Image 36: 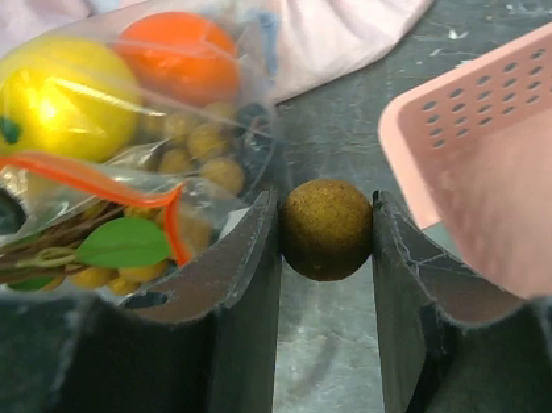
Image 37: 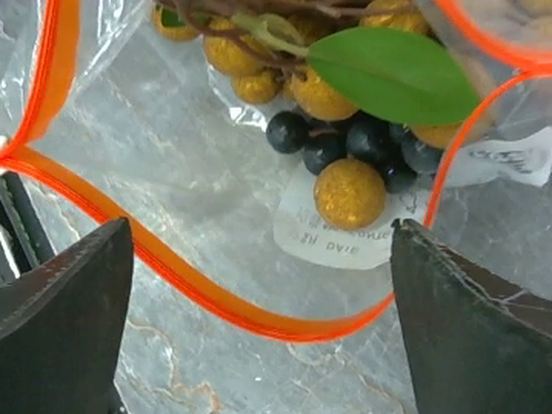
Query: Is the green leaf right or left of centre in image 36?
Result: Left
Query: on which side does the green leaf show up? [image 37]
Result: Right
